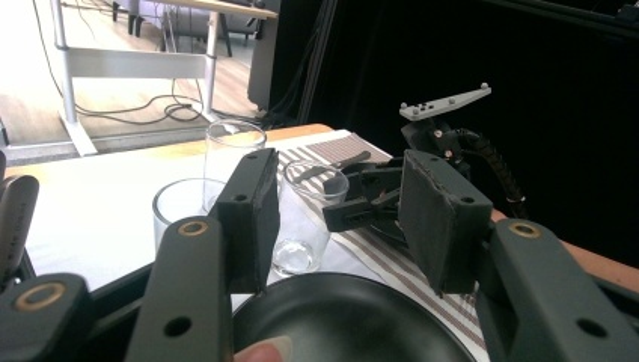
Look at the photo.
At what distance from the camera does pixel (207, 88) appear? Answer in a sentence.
Pixel (207, 88) sits 2.08 m from the camera.
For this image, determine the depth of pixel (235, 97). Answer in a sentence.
In camera coordinates, pixel (235, 97) has a depth of 2.61 m.
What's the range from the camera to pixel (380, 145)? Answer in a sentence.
The distance from the camera to pixel (380, 145) is 1.62 m.
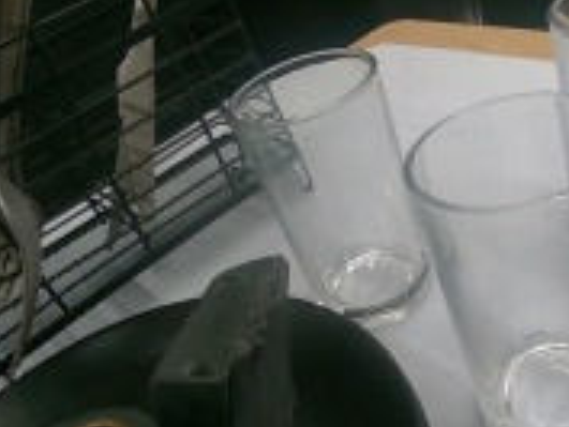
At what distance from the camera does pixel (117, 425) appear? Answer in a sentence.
Pixel (117, 425) sits 0.07 m from the camera.
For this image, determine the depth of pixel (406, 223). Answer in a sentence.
In camera coordinates, pixel (406, 223) has a depth of 0.29 m.
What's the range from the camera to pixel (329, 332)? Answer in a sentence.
The distance from the camera to pixel (329, 332) is 0.27 m.
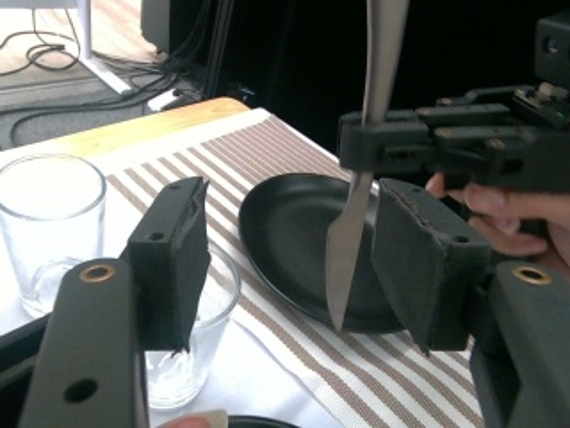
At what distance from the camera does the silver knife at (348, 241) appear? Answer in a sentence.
The silver knife at (348, 241) sits 0.22 m from the camera.
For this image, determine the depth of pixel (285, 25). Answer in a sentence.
In camera coordinates, pixel (285, 25) has a depth of 1.45 m.
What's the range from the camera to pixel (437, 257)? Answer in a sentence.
The distance from the camera to pixel (437, 257) is 0.08 m.
